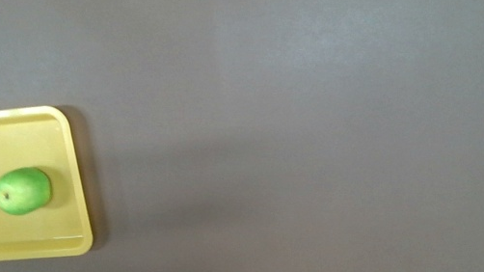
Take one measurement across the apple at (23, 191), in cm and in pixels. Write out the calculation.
Physical size ≈ 7.2 cm
Endpoints: (13, 171), (32, 210)
Size in the image = √((32 - 13)² + (210 - 171)²) = 43 px
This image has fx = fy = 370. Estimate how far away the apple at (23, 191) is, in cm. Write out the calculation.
Depth = focal length × physical size / size in the image = 370 × 7.2 / 43 = 62.0 cm
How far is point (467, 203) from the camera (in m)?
0.62
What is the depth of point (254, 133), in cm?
61.7
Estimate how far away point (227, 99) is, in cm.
60.6
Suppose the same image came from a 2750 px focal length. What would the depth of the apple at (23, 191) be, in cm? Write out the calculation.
Depth = focal length × physical size / size in the image = 2750 × 7.2 / 43 = 460.5 cm
